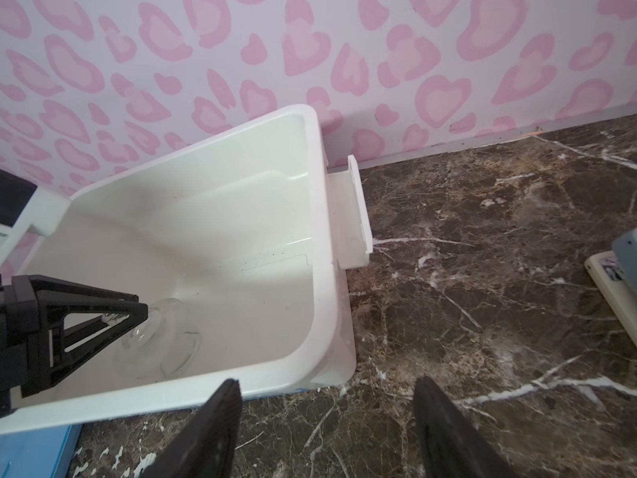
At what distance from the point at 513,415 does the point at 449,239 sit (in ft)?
0.565

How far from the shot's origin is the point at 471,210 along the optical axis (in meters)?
0.333

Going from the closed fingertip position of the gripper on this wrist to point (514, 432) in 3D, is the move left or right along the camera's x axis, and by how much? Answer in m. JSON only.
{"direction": "right", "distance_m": 0.162}

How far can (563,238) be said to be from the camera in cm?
28.0

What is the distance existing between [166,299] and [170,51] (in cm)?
32.7

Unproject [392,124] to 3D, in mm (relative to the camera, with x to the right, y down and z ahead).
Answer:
(116, -166, 414)

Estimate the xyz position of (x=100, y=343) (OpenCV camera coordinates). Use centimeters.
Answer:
(-18.3, 8.2, 22.9)

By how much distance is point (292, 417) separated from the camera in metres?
0.281

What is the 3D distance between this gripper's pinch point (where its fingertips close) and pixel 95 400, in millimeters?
159

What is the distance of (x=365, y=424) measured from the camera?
25.6 cm

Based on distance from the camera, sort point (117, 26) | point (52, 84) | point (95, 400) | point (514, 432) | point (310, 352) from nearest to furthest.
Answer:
1. point (310, 352)
2. point (95, 400)
3. point (514, 432)
4. point (117, 26)
5. point (52, 84)

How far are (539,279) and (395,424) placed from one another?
19.8cm

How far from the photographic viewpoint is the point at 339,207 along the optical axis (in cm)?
21.5

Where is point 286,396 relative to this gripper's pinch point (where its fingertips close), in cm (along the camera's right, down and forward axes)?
(-3.6, 11.0, 19.9)

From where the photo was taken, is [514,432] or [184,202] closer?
[514,432]

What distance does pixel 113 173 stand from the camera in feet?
1.837

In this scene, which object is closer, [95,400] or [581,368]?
[95,400]

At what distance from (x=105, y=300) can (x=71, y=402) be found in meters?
0.078

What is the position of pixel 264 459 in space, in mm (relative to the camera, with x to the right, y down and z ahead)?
(-54, 208, 271)

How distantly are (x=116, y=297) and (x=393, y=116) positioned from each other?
0.408 meters

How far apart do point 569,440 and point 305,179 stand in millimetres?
317

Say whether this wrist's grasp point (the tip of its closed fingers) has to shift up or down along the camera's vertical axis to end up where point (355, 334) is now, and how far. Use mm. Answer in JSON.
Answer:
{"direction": "down", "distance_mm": 51}

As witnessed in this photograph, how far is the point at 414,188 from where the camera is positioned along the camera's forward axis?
381mm

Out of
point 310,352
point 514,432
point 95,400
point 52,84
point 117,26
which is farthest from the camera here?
point 52,84

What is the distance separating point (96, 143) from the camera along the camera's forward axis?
50.2 centimetres

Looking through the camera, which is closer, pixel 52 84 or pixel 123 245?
pixel 123 245

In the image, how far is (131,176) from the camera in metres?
0.303
